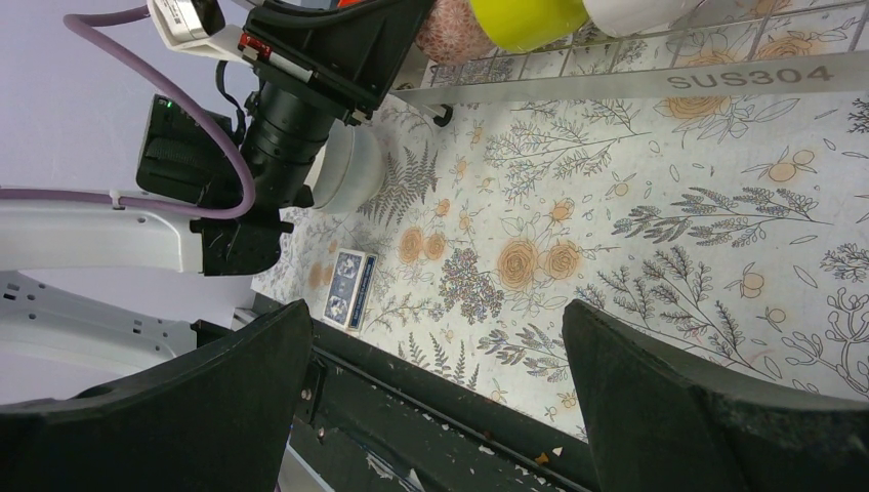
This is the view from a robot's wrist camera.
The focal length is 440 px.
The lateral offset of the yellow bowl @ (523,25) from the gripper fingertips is 2.1 in to the right.
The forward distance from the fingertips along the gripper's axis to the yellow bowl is 7.8 in.
